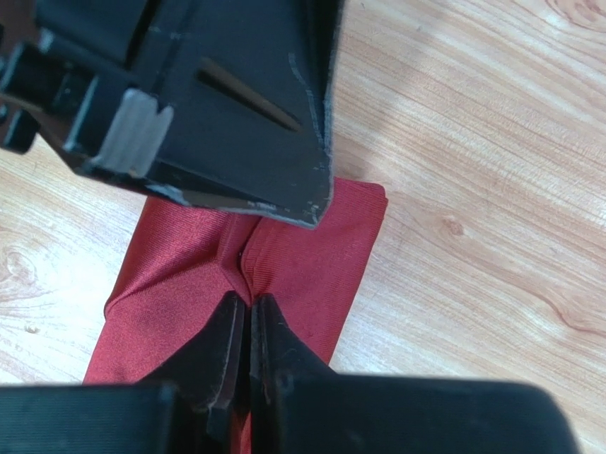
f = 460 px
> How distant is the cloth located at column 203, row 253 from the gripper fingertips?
about 0.038 meters
